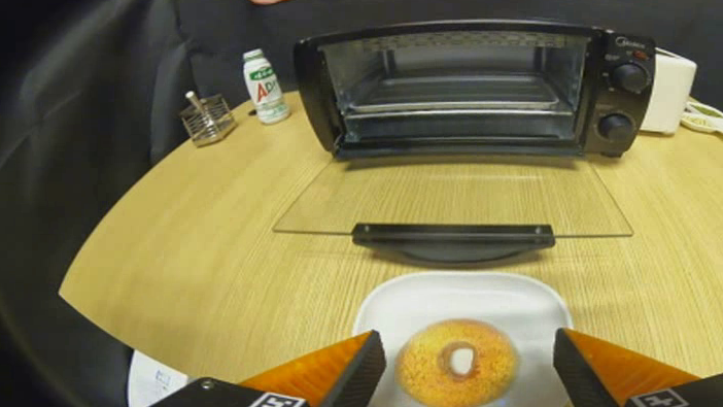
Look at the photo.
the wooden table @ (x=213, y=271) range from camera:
29.4 centimetres.
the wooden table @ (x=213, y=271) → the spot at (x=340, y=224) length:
13.5 centimetres.
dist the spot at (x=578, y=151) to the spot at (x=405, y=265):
22.3 centimetres.
